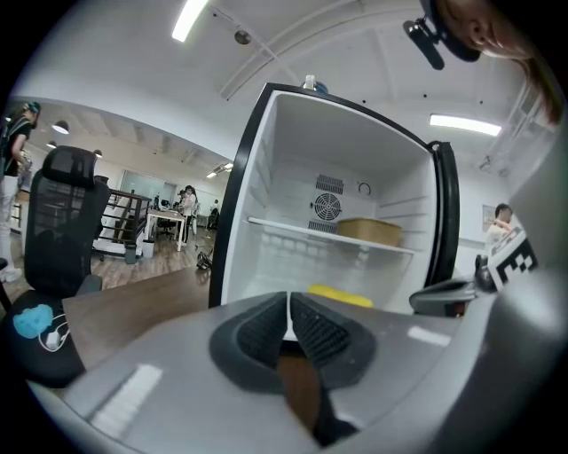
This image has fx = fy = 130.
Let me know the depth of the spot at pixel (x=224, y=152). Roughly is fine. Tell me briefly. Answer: Depth: 98 inches.
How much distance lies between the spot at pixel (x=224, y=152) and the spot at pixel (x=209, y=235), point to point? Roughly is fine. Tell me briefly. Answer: Somewhere around 97 inches.
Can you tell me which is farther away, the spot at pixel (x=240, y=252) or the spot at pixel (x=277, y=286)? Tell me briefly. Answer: The spot at pixel (x=277, y=286).
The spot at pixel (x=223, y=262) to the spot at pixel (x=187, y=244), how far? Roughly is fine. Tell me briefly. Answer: They're about 140 inches apart.
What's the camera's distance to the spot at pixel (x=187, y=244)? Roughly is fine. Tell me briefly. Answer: It's roughly 112 inches from the lens.
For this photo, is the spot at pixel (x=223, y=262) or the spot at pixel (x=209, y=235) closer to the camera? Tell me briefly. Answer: The spot at pixel (x=223, y=262) is nearer the lens.
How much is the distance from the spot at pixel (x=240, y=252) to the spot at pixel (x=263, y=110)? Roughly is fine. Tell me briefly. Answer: Approximately 10 inches.
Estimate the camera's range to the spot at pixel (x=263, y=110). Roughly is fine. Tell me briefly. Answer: 7 inches from the camera.
